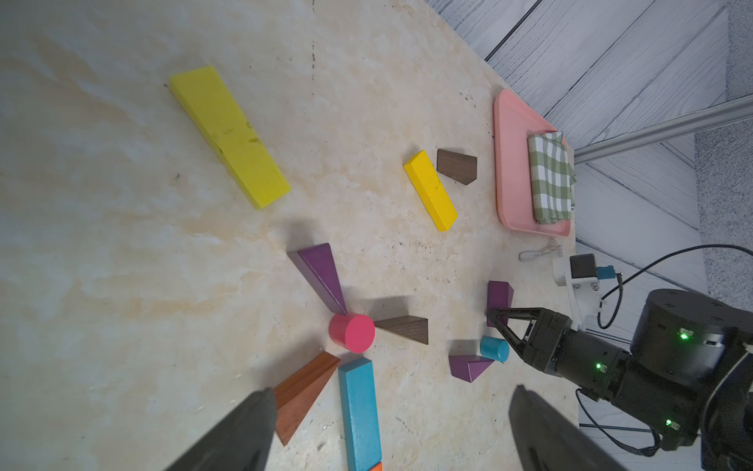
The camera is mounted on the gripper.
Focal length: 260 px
To stop the pink cylinder @ (353, 331) from being pushed sideways into the long yellow bar, which side of the pink cylinder @ (353, 331) should a stopper go on, right or left, as the camera sees it?
Left

Reading the image from its right edge, does the pink cylinder @ (353, 331) come later than the long yellow bar?
No

